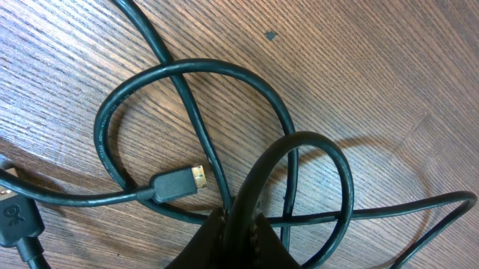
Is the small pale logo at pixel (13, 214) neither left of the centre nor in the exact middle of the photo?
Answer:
no
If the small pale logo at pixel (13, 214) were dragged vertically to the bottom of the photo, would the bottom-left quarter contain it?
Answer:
yes
